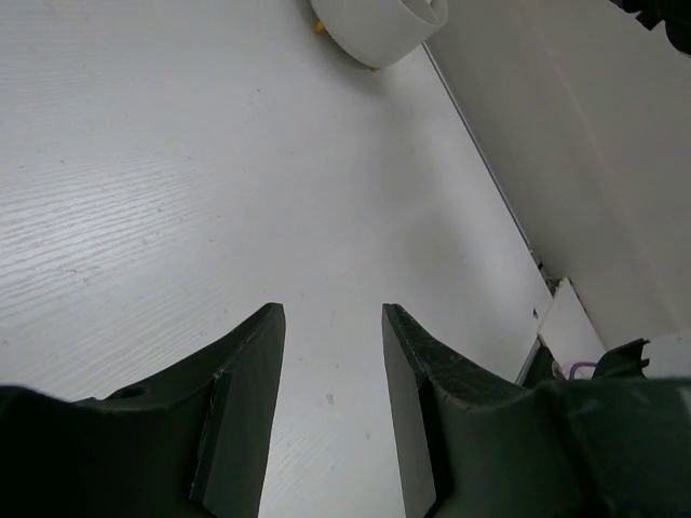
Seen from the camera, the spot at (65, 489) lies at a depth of 0.041 m.
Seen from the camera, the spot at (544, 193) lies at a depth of 0.699 m.
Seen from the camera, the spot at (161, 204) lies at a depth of 0.280 m.
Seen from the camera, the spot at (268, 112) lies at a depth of 0.372 m.
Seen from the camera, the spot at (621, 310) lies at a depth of 0.708 m.
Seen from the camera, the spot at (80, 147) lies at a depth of 0.255 m.
